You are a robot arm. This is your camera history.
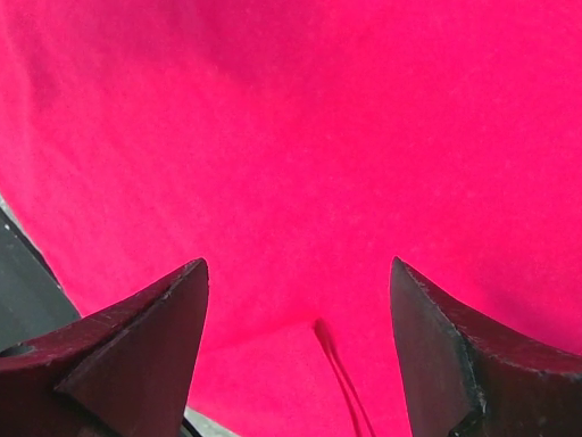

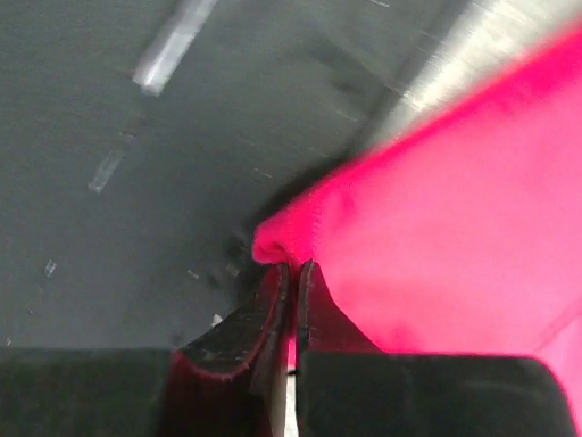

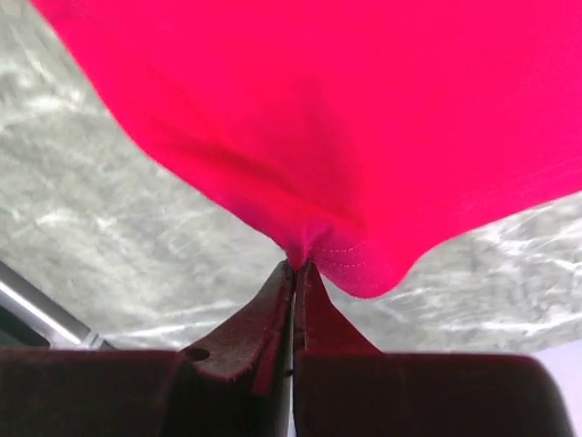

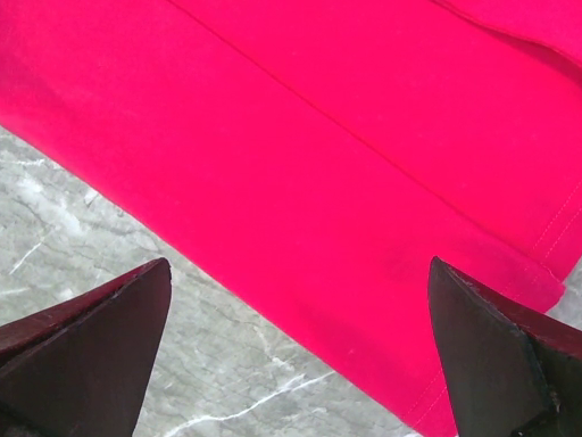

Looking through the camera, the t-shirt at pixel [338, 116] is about 23.2 cm away.
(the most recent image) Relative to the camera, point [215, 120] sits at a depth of 24.3 cm.
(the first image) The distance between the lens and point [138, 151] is 30.7 cm.
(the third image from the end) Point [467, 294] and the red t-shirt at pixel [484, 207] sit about 3.4 cm from each other.
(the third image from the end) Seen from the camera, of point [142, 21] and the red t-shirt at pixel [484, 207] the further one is the red t-shirt at pixel [484, 207].
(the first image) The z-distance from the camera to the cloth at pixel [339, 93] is 23.2 cm.
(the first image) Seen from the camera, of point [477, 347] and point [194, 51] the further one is point [194, 51].
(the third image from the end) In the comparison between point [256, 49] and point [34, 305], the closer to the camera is point [256, 49].
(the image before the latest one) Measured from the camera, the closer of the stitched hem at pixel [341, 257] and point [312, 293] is point [312, 293].
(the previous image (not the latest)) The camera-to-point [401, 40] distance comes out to 13.2 cm.
